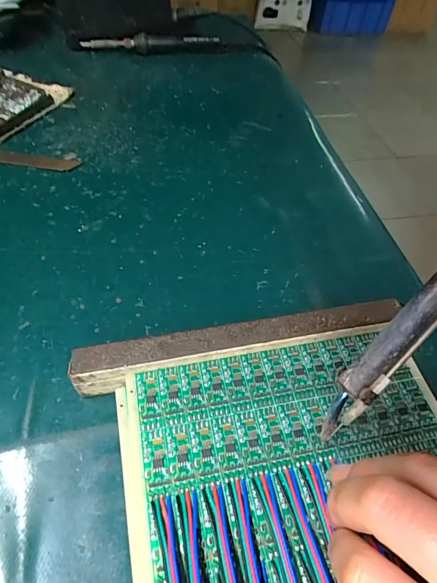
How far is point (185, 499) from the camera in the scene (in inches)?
7.00

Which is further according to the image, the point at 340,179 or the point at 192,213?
the point at 340,179

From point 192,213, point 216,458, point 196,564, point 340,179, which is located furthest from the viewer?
point 340,179

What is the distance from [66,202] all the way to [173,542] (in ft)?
0.885

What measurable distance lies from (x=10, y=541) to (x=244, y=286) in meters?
0.195

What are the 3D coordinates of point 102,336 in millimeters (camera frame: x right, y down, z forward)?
(-75, 29, 249)

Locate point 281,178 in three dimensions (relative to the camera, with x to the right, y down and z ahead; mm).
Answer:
(60, -107, 365)

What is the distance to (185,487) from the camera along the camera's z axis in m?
0.181

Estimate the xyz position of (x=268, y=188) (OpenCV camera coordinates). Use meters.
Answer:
(0.046, -0.096, 0.356)

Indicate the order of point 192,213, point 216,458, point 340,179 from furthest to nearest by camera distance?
point 340,179 > point 192,213 > point 216,458

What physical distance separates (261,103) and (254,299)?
0.922 feet

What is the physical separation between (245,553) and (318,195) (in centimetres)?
28.6

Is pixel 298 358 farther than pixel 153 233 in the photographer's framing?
No

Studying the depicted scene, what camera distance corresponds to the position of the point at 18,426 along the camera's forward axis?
0.691ft

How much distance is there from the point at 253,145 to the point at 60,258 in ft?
0.748

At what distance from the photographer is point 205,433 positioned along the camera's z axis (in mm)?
196

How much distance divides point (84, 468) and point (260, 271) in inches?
6.82

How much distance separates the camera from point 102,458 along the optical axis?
203 millimetres

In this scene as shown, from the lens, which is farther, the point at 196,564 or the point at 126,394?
the point at 126,394

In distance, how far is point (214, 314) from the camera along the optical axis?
264 millimetres

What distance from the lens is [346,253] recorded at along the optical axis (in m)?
0.308

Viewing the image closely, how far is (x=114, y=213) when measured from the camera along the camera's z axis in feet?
1.059

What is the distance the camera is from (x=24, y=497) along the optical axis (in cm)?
19.0
